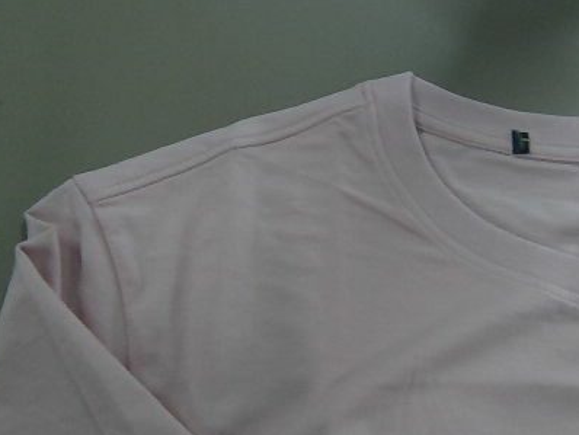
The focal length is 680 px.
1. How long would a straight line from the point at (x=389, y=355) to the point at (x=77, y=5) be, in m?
0.219 m
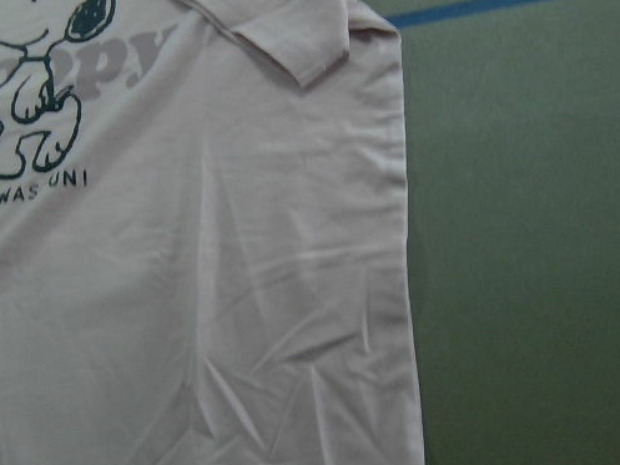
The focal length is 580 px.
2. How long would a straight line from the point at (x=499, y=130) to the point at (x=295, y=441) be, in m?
0.189 m
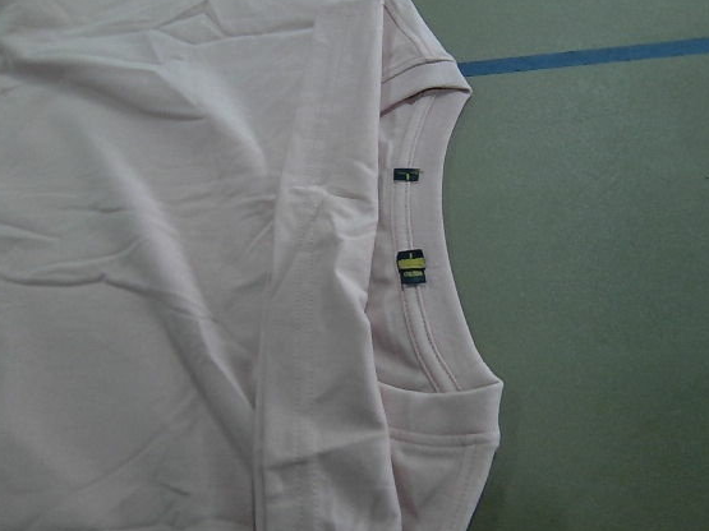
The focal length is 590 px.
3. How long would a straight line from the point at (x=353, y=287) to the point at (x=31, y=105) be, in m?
0.235 m
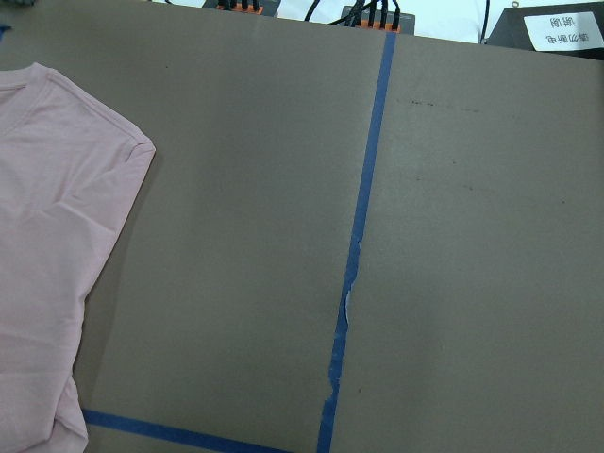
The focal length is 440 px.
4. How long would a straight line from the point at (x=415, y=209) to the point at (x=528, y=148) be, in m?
0.123 m
